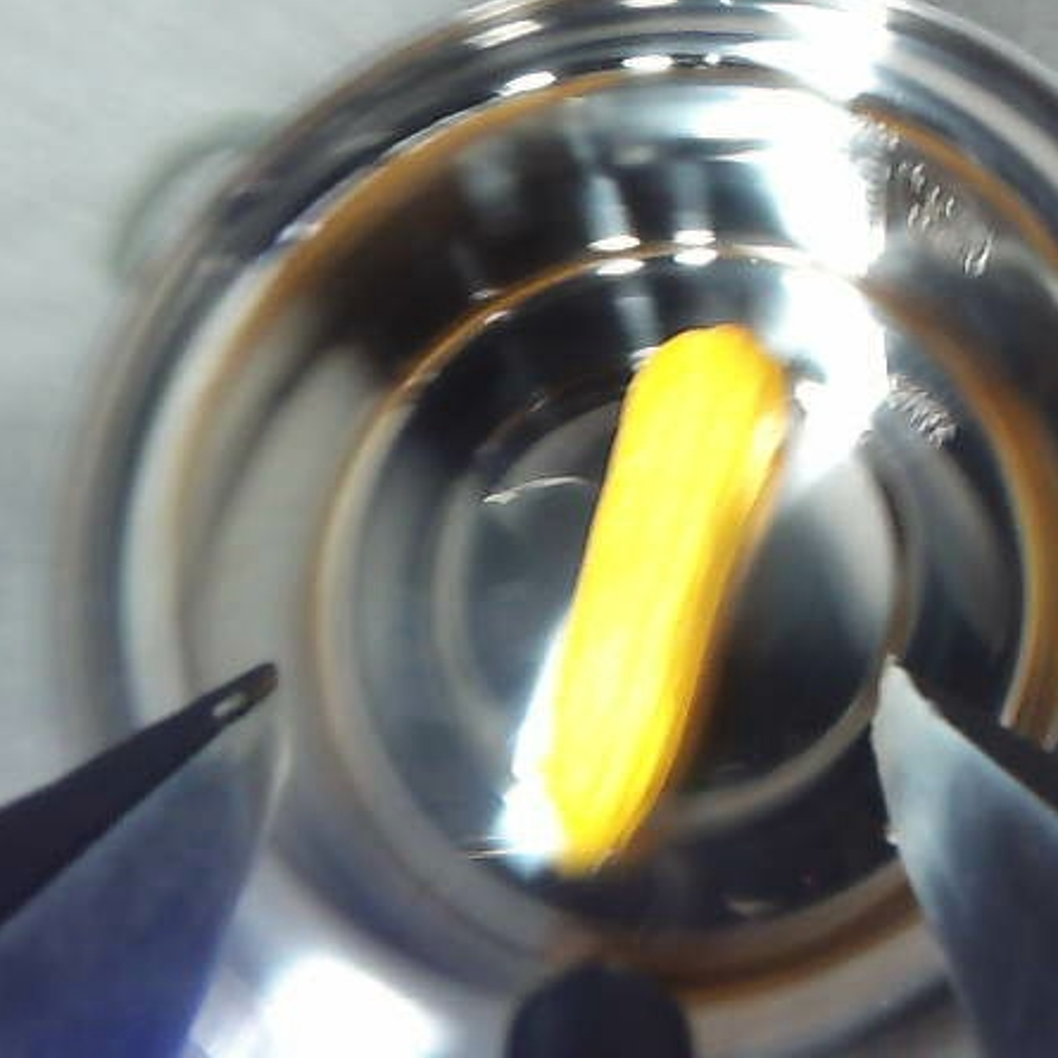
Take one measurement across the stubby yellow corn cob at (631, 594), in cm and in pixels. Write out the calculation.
True size ≈ 3.8 cm
Opposite edges: (577, 578), (727, 624)
Size in pixels = sqrt((727 - 577)^2 + (624 - 578)^2) = 157 px
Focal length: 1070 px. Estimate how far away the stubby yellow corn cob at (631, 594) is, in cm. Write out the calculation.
Distance from the camera = focal length * true size / size in pixels = 1070 * 3.8 / 157 = 25.9 cm
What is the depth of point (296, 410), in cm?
28.3
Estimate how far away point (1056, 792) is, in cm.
7.9
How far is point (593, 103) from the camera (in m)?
0.264
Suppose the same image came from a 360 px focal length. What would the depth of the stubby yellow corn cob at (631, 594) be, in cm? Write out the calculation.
Distance from the camera = focal length * true size / size in pixels = 360 * 3.8 / 157 = 8.7 cm
